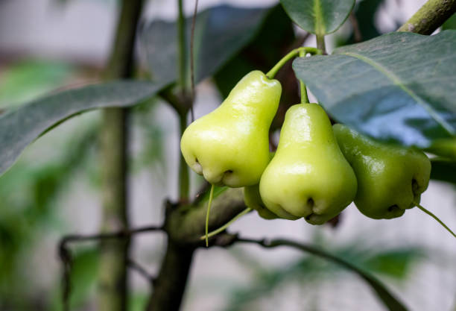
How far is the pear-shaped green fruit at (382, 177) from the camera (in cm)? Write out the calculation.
Edges: (333, 126), (419, 203)
True size ≈ 5.3 cm
Size in pixels = √((419 - 333)² + (203 - 126)²) = 115 px
Focal length ≈ 1630 px
Depth = focal length × true size / size in pixels = 1630 × 5.3 / 115 = 75.1 cm
